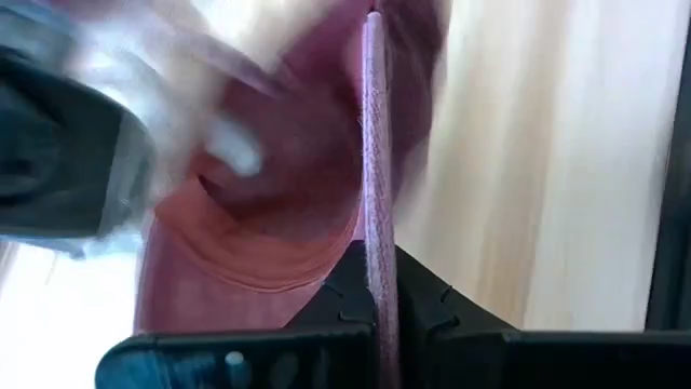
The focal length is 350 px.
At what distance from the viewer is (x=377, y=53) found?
0.311 feet

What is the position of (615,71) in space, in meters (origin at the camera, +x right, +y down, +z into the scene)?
(0.187, -0.088, 0.241)

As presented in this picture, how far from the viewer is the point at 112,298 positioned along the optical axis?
39.6 centimetres

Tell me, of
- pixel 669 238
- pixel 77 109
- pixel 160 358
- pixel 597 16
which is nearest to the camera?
pixel 160 358

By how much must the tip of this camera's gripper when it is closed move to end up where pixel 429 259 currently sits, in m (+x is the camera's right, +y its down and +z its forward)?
(0.052, 0.028, 0.159)

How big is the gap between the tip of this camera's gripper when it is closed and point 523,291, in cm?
17.7

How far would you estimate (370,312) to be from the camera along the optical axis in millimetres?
65

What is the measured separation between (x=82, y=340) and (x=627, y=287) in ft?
1.741

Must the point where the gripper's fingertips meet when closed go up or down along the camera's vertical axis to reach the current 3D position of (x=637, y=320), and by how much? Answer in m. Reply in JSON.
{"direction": "down", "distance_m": 0.056}

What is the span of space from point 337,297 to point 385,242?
0.062ft

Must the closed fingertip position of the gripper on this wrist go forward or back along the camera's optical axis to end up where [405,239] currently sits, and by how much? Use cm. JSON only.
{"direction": "forward", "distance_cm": 16.9}

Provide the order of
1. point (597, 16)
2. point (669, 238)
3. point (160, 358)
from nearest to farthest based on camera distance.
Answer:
point (160, 358)
point (669, 238)
point (597, 16)

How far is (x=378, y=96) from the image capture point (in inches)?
3.54

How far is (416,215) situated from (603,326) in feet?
0.460

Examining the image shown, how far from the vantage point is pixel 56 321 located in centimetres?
42.4

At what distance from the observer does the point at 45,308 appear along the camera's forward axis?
435mm

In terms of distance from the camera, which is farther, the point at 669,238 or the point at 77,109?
the point at 77,109

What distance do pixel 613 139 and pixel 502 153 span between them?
0.070 m

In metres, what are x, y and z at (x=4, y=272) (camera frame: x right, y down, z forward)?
(-0.474, 0.103, 0.478)

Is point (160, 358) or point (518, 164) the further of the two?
point (518, 164)

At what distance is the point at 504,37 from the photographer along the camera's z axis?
0.905 feet

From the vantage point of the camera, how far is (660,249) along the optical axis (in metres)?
0.214

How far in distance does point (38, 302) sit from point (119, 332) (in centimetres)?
15.5

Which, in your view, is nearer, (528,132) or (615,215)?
(615,215)

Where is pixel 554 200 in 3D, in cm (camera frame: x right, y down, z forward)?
(14.4, 0.2, 24.2)

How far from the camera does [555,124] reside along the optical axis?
250 millimetres

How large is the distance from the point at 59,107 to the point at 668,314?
0.512 meters
